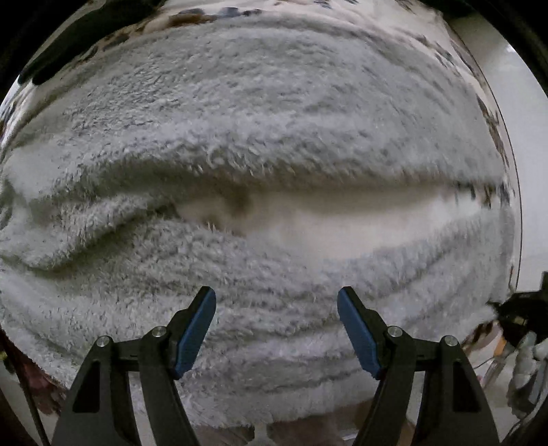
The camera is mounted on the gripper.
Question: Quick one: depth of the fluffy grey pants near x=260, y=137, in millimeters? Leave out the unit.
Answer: 172

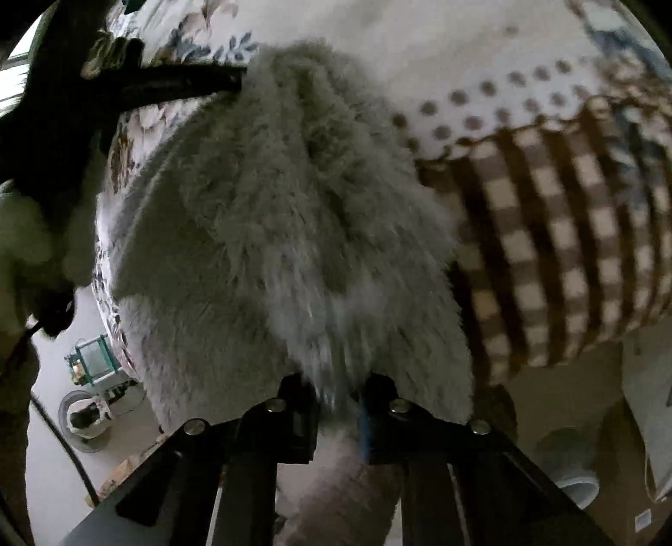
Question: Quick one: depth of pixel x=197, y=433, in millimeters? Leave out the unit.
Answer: 62

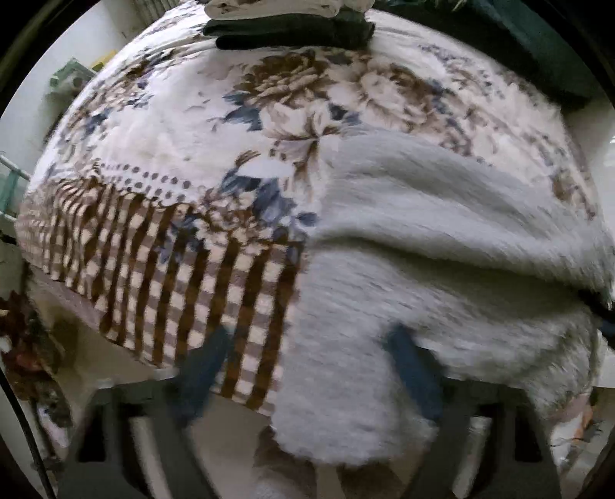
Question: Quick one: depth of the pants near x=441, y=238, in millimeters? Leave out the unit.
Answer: 114

